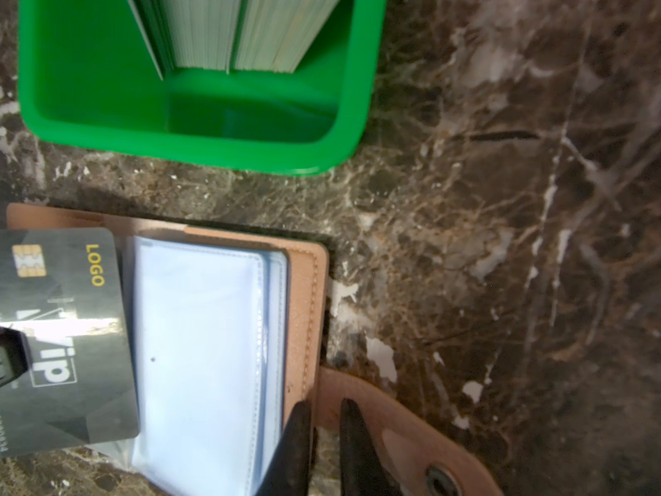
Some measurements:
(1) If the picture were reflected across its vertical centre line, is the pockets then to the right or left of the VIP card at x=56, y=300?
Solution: left
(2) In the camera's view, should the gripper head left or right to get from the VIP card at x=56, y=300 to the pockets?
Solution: right
